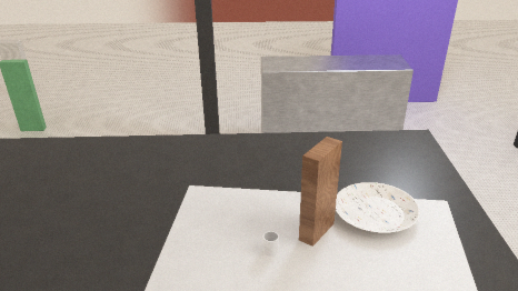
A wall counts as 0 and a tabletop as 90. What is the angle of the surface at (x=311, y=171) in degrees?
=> Roughly 1 degree.
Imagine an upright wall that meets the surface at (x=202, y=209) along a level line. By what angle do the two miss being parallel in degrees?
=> Roughly 90 degrees.
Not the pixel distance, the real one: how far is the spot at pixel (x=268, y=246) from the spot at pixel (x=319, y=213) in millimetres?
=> Roughly 137 mm.
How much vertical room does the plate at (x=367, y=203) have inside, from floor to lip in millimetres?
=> Roughly 22 mm.
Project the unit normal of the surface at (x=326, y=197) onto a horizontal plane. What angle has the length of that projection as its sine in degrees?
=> Roughly 90 degrees.
